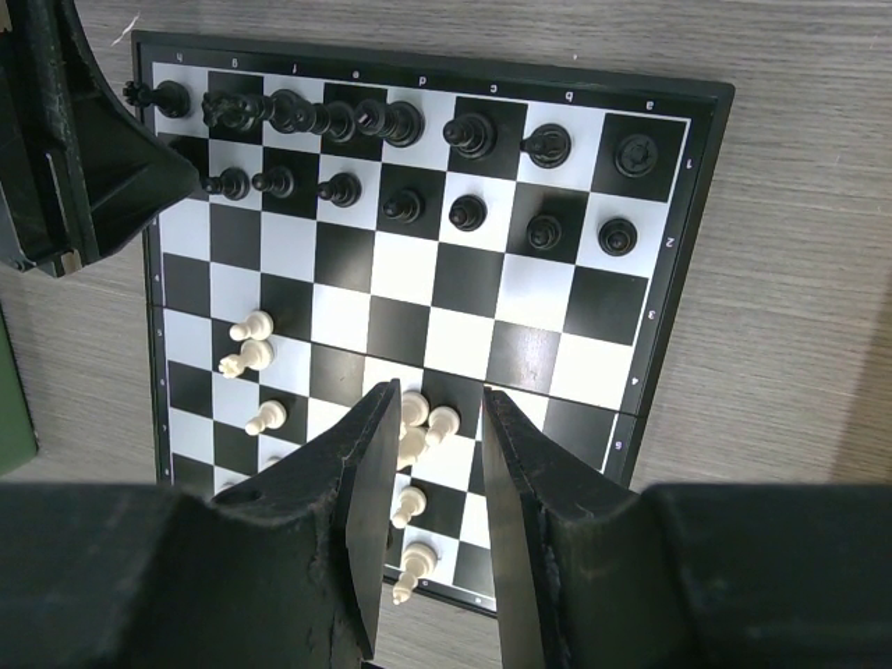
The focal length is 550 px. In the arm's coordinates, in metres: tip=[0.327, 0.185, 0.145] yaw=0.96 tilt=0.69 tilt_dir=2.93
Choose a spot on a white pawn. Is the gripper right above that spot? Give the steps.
White pawn: at (420, 558)
Spot straight below the gripper: (515, 316)
Gap right in the image ≈ -0.047 m
Gap up in the image ≈ -0.139 m
Image right, in the arm's axes = (cos(yaw), sin(yaw)) = (cos(0.96), sin(0.96)) = (0.574, 0.819)
Image up, in the arm's axes = (-sin(yaw), cos(yaw)) = (-0.819, 0.574)
Move = gap right * image right + gap up * image up = -0.047 * (0.574, 0.819) + (-0.139) * (-0.819, 0.574) = (0.087, -0.118) m
Goal = tip + move = (0.327, 0.185) + (0.087, -0.118) = (0.414, 0.067) m
Distance to move = sqrt(0.087^2 + (-0.118)^2) = 0.147 m
Lined up (within 0.02 m)? 0.147 >= 0.02, so no
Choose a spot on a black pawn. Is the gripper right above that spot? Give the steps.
Black pawn: at (468, 209)
Spot straight below the gripper: (515, 316)
Gap right in the image ≈ -0.021 m
Gap up in the image ≈ 0.048 m
Image right, in the arm's axes = (cos(yaw), sin(yaw)) = (cos(0.96), sin(0.96)) = (0.574, 0.819)
Image up, in the arm's axes = (-sin(yaw), cos(yaw)) = (-0.819, 0.574)
Move = gap right * image right + gap up * image up = -0.021 * (0.574, 0.819) + 0.048 * (-0.819, 0.574) = (-0.051, 0.010) m
Goal = tip + move = (0.327, 0.185) + (-0.051, 0.010) = (0.276, 0.195) m
Distance to move = sqrt((-0.051)^2 + 0.010^2) = 0.052 m
Lined up (within 0.02 m)? 0.052 >= 0.02, so no
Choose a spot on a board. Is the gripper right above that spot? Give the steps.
Board: at (432, 305)
Spot straight below the gripper: (515, 316)
Gap right in the image ≈ -0.040 m
Gap up in the image ≈ 0.003 m
Image right, in the arm's axes = (cos(yaw), sin(yaw)) = (cos(0.96), sin(0.96)) = (0.574, 0.819)
Image up, in the arm's axes = (-sin(yaw), cos(yaw)) = (-0.819, 0.574)
Move = gap right * image right + gap up * image up = -0.040 * (0.574, 0.819) + 0.003 * (-0.819, 0.574) = (-0.025, -0.031) m
Goal = tip + move = (0.327, 0.185) + (-0.025, -0.031) = (0.302, 0.154) m
Distance to move = sqrt((-0.025)^2 + (-0.031)^2) = 0.040 m
Lined up (within 0.02 m)? 0.040 >= 0.02, so no
